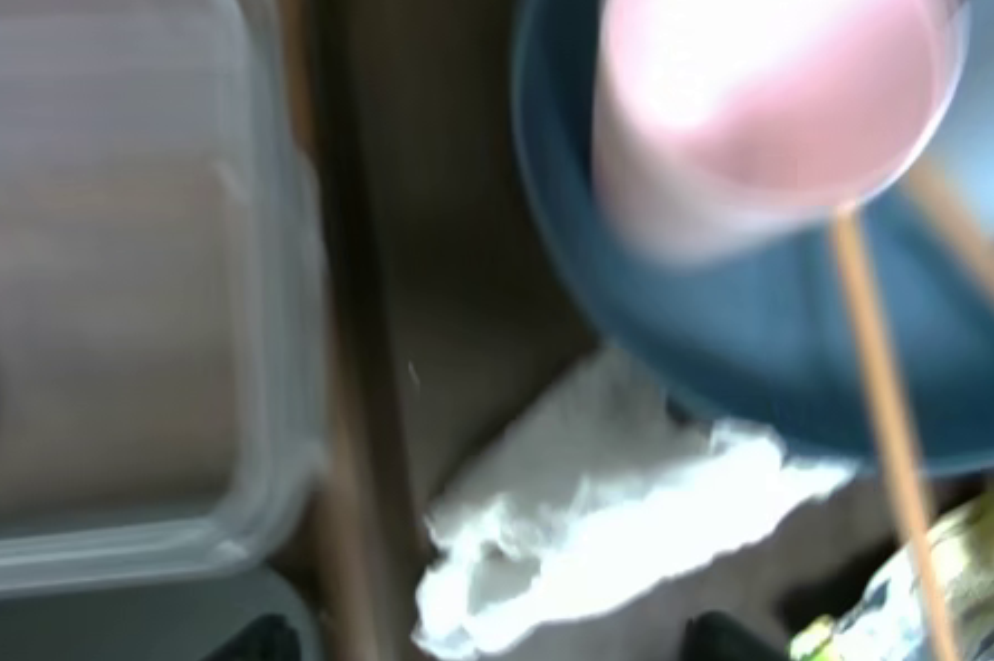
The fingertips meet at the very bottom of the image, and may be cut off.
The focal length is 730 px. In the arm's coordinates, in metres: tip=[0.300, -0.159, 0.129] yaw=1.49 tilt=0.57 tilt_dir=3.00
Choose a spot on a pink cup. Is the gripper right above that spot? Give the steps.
Pink cup: at (776, 90)
Where the gripper would land: (465, 557)
Offset right in the picture ≈ 0.070 m
Offset up in the picture ≈ 0.112 m
Picture right, in the arm's axes = (cos(yaw), sin(yaw)) = (cos(1.49), sin(1.49)) = (0.081, 0.997)
Picture up, in the arm's axes = (-sin(yaw), cos(yaw)) = (-0.997, 0.081)
Move = offset right · picture right + offset up · picture up = 0.070 · (0.081, 0.997) + 0.112 · (-0.997, 0.081) = (-0.106, 0.079) m
New position = tip + move = (0.300, -0.159) + (-0.106, 0.079) = (0.194, -0.080) m
Distance to move = √((-0.106)² + 0.079²) = 0.132 m
Lined up (within 0.02 m)? 0.132 ≥ 0.02, so no
